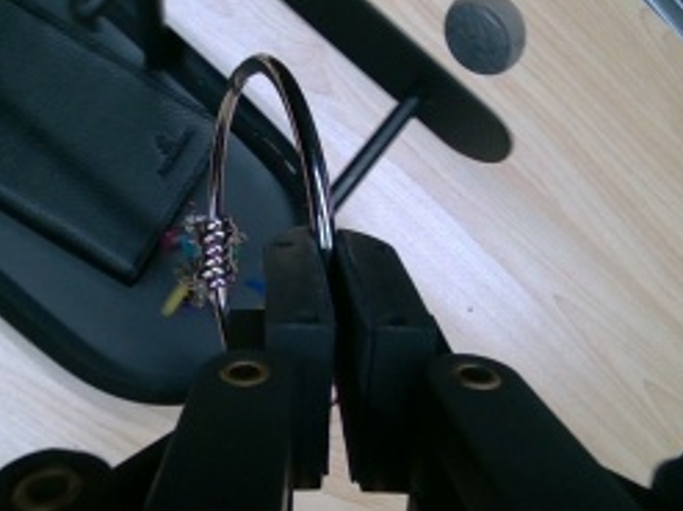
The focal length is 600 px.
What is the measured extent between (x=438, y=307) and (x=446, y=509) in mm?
274

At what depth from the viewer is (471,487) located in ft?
0.204

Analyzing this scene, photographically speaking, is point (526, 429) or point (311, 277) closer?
point (526, 429)

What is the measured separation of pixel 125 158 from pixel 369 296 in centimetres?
24.8

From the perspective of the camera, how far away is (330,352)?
0.268 ft

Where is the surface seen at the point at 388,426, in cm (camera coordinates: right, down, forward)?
(0.6, 2.4, 8.4)

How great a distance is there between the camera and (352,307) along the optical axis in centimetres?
8.9

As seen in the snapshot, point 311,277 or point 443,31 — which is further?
point 443,31

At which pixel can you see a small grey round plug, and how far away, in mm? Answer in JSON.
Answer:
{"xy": [485, 29], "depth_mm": 355}

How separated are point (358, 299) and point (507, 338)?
0.282 m

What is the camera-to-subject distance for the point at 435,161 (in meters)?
0.345

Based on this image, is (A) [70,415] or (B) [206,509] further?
(A) [70,415]

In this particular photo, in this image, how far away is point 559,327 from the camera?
361 millimetres

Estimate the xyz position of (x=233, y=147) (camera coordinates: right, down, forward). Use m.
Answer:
(-0.058, -0.057, 0.316)

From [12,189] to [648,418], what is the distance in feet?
1.240

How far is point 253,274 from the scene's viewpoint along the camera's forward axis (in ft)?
1.032

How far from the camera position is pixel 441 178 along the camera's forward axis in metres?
0.346

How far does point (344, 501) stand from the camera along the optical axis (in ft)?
1.069

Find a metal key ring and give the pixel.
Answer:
(266, 147)
